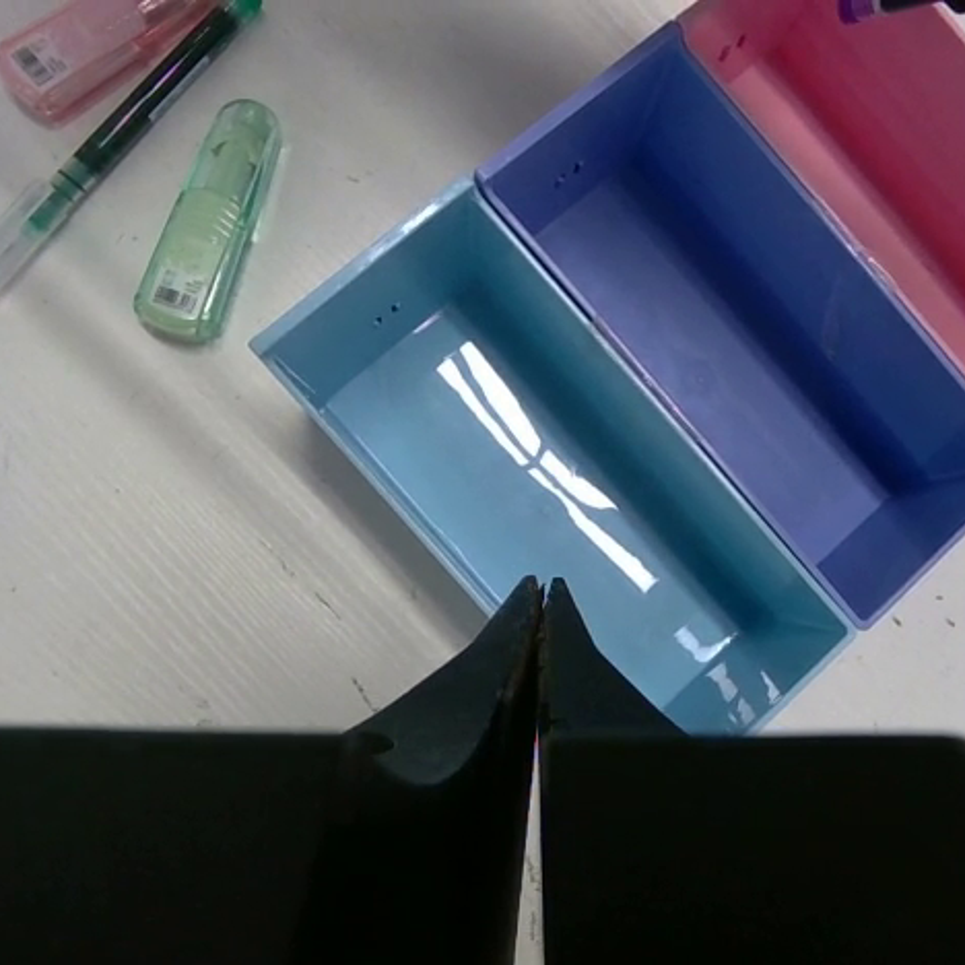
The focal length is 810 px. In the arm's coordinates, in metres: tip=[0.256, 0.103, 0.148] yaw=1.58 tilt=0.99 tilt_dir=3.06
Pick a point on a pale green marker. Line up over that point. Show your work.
Pale green marker: pixel (188, 287)
Going straight down, the gripper lands at: (504, 589)
Error right in the image ≈ -0.107 m
Error up in the image ≈ 0.098 m
Image right, in the arm's axes = (cos(yaw), sin(yaw)) = (cos(1.58), sin(1.58)) = (-0.009, 1.000)
Image up, in the arm's axes = (-sin(yaw), cos(yaw)) = (-1.000, -0.009)
Move = error right × image right + error up × image up = -0.107 × (-0.009, 1.000) + 0.098 × (-1.000, -0.009) = (-0.097, -0.108) m
Goal = tip + move = (0.256, 0.103) + (-0.097, -0.108) = (0.159, -0.005) m
Length of the move = √((-0.097)² + (-0.108)²) = 0.145 m
Lined up already (within 0.02 m)? 0.145 ≥ 0.02, so no
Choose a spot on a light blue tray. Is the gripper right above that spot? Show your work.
Light blue tray: pixel (440, 355)
Going straight down, the gripper lands at: (504, 589)
Error right in the image ≈ -0.024 m
Error up in the image ≈ 0.081 m
Image right, in the arm's axes = (cos(yaw), sin(yaw)) = (cos(1.58), sin(1.58)) = (-0.009, 1.000)
Image up, in the arm's axes = (-sin(yaw), cos(yaw)) = (-1.000, -0.009)
Move = error right × image right + error up × image up = -0.024 × (-0.009, 1.000) + 0.081 × (-1.000, -0.009) = (-0.081, -0.025) m
Goal = tip + move = (0.256, 0.103) + (-0.081, -0.025) = (0.175, 0.078) m
Length of the move = √((-0.081)² + (-0.025)²) = 0.085 m
Lined up (within 0.02 m)? 0.085 ≥ 0.02, so no
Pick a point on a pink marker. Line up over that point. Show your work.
Pink marker: pixel (64, 62)
Going straight down, the gripper lands at: (504, 589)
Error right in the image ≈ -0.150 m
Error up in the image ≈ 0.171 m
Image right, in the arm's axes = (cos(yaw), sin(yaw)) = (cos(1.58), sin(1.58)) = (-0.009, 1.000)
Image up, in the arm's axes = (-sin(yaw), cos(yaw)) = (-1.000, -0.009)
Move = error right × image right + error up × image up = -0.150 × (-0.009, 1.000) + 0.171 × (-1.000, -0.009) = (-0.170, -0.152) m
Goal = tip + move = (0.256, 0.103) + (-0.170, -0.152) = (0.086, -0.049) m
Length of the move = √((-0.170)² + (-0.152)²) = 0.228 m
Lined up already (within 0.02 m)? 0.228 ≥ 0.02, so no
